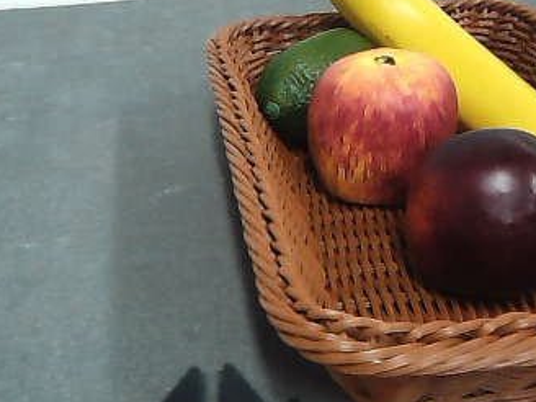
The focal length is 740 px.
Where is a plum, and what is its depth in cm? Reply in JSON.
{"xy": [491, 211], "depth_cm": 26.1}
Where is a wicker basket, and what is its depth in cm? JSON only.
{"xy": [332, 316], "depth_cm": 21.6}
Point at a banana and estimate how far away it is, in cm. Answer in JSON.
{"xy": [430, 30], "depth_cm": 38.7}
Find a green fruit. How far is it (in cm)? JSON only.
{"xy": [308, 79], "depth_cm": 38.3}
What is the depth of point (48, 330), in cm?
31.2
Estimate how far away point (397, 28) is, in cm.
39.4
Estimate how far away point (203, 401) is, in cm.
10.8
